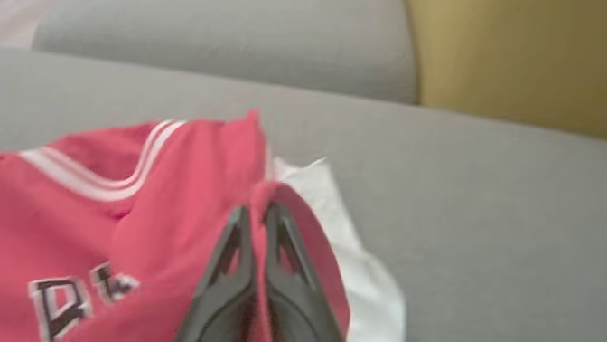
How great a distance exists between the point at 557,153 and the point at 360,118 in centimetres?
16.9

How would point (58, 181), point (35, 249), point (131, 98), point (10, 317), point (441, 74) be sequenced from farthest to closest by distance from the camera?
point (441, 74), point (131, 98), point (58, 181), point (35, 249), point (10, 317)

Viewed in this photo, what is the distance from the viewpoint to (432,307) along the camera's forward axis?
0.250 m

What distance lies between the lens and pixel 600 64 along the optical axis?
18.95 inches

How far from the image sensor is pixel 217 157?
251mm

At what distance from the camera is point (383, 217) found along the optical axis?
0.297 m

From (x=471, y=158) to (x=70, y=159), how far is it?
297 mm

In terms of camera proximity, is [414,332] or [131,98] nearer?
[414,332]

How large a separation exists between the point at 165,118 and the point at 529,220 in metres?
0.279

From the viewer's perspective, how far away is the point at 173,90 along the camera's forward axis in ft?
1.321

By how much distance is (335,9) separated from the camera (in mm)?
655

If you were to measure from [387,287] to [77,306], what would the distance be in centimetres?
15.4

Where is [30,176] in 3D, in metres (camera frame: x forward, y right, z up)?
(0.240, -0.157, -0.003)

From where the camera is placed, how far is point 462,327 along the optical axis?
0.799ft

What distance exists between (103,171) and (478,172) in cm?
27.2

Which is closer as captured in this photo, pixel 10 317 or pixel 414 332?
pixel 10 317

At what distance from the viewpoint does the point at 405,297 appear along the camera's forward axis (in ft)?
0.827

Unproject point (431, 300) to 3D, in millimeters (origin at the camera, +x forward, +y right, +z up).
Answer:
(253, 70, -72)

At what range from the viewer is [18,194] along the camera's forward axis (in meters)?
0.226

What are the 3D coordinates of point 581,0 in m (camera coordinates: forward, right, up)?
(0.449, 0.261, 0.161)

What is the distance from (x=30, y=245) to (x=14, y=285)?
26mm

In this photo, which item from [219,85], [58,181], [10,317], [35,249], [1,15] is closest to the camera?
[10,317]

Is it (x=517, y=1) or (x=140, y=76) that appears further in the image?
(x=517, y=1)
